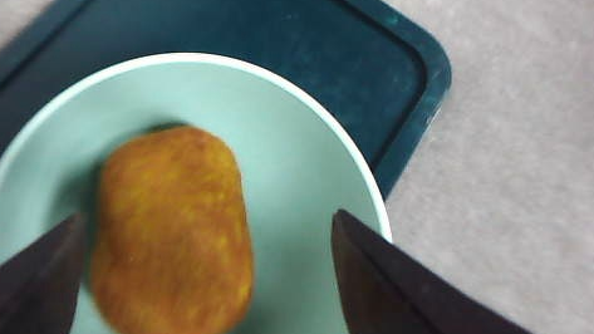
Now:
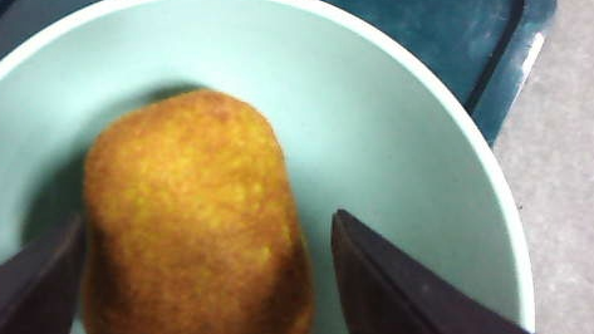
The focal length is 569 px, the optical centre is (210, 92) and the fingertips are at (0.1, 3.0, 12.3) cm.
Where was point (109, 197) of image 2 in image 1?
[119, 195]
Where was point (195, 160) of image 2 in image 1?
[180, 174]
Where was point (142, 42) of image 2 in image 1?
[149, 91]
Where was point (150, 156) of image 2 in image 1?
[149, 169]
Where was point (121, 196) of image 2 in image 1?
[127, 195]
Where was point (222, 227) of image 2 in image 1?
[195, 220]
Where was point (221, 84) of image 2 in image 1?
[202, 123]
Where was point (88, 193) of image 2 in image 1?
[103, 192]
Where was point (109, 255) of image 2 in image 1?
[117, 235]
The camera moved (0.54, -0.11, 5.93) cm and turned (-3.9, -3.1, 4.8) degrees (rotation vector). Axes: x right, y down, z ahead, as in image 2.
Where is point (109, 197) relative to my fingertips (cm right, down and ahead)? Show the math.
In image 1: (119, 195)
Lens distortion: small
Without the rotation = (119, 195) rotated by (3.9, 3.1, -4.8) degrees = (158, 161)
Shift in x = 158 - 109 = 49 px
Pixels from centre = 158 - 210 = -52 px
Depth = (focal length * move right - pixels from centre * move ahead) / shift = (569 * 0.54 - (-52) * 5.93) / 49 = (307.26 - (-308.36)) / 49 = 615.62 / 49 = 12.6 cm
Right of the camera = (x - centre x) * depth / focal length = (109 - 210) * 12.6 / 569 = -2.2 cm
Down from the camera = (y - centre y) * depth / focal length = (197 - 92) * 12.6 / 569 = 2.3 cm
From the fingertips = (right, down, depth) - fingertips = (-2.2, 2.3, 12.6) - (0.1, 3.0, 12.3) = (-2.3, -0.7, 0.3) cm
Would closing now pinch that exact spot? maybe
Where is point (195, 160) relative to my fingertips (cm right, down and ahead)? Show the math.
In image 1: (180, 174)
Lens distortion: small
Without the rotation = (180, 174) rotated by (3.9, 3.1, -4.8) degrees = (216, 136)
Shift in y = 136 - 160 = -24 px
Pixels from centre = 136 - 92 = 44 px
Depth = (focal length * move down - pixels from centre * move ahead) / shift = (569 * (-0.11) - 44 * 5.93) / (-24) = (-62.59 - 260.92) / (-24) = -323.51 / (-24) = 13.5 cm
Right of the camera = (x - centre x) * depth / focal length = (195 - 210) * 13.5 / 569 = -0.4 cm
Down from the camera = (y - centre y) * depth / focal length = (160 - 92) * 13.5 / 569 = 1.6 cm
From the fingertips = (right, down, depth) - fingertips = (-0.4, 1.6, 13.5) - (0.1, 3.0, 12.3) = (-0.5, -1.4, 1.2) cm
Would closing now pinch that exact spot? no
